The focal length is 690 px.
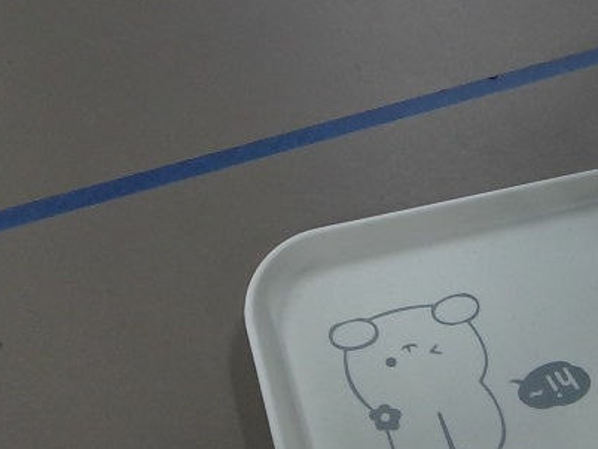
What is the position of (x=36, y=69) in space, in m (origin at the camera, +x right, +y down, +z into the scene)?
(-0.123, -0.073, 0.333)

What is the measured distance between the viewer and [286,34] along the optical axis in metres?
0.351

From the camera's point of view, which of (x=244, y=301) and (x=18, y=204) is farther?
(x=18, y=204)

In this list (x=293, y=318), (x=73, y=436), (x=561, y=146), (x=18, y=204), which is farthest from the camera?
(x=561, y=146)

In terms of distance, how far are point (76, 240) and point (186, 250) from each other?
0.044 m

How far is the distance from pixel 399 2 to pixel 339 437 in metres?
0.235

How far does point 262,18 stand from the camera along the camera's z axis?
0.356 metres

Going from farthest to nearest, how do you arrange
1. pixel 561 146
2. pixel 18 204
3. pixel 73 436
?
pixel 561 146 > pixel 18 204 > pixel 73 436

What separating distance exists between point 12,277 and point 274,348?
0.105 meters

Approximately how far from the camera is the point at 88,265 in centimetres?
27.5

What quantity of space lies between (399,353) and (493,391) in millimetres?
37

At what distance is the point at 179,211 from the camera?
0.952ft

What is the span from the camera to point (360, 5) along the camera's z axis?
0.364 metres

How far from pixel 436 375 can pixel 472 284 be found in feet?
0.138

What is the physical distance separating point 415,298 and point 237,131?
4.41 inches

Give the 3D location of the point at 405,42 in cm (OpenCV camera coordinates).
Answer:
(5.4, -9.2, 34.9)

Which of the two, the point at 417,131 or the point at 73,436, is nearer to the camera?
the point at 73,436

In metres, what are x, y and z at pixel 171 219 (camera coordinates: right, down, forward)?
(-0.052, -0.002, 0.288)

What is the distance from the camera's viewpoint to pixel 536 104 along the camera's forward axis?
0.328m

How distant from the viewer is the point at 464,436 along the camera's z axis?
0.238 meters

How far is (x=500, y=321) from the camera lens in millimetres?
263

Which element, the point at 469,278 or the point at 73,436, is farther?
the point at 469,278

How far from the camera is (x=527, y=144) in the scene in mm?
314
